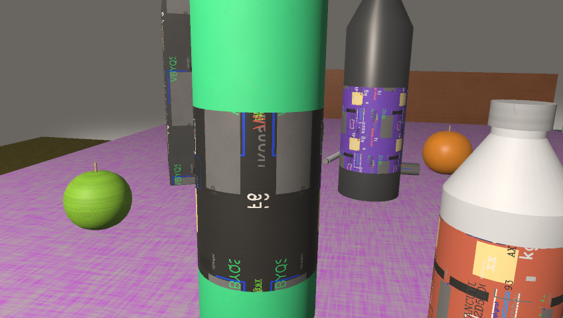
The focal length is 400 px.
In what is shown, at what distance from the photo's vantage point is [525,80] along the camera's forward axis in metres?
1.274

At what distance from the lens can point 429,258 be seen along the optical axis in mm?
395

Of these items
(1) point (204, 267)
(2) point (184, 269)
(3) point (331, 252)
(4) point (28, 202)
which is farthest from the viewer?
(4) point (28, 202)

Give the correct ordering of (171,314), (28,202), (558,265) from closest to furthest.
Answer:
(558,265)
(171,314)
(28,202)

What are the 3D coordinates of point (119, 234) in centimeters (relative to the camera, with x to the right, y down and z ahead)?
(-17.5, 8.2, 43.4)

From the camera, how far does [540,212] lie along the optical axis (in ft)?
0.623

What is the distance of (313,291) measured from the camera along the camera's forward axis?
0.946ft

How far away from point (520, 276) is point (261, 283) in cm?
14.4

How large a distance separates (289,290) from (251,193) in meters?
0.074

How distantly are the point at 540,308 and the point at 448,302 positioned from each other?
0.043 m

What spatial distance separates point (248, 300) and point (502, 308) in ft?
0.475

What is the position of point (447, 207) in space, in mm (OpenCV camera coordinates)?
(91, 26, 222)

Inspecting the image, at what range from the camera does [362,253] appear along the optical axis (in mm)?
402

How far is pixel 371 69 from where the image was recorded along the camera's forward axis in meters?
0.517

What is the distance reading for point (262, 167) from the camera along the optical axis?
239mm

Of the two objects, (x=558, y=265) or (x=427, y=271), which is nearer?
(x=558, y=265)

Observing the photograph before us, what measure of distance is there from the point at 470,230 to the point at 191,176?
47.1 centimetres

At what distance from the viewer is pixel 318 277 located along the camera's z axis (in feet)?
1.163

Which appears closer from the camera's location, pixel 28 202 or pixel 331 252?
pixel 331 252

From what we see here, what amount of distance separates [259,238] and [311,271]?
0.172 feet

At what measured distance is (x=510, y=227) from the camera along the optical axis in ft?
0.637

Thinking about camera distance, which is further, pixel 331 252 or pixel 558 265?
pixel 331 252

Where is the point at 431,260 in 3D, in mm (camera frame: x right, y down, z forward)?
(145, 98, 390)
